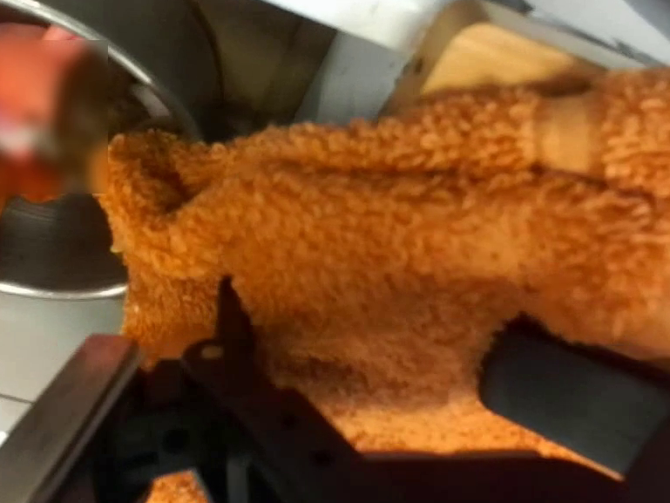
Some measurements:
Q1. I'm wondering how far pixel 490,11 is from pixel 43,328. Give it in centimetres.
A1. About 17.8 centimeters, straight-line.

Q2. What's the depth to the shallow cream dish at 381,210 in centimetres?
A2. This photo doesn't show any shallow cream dish.

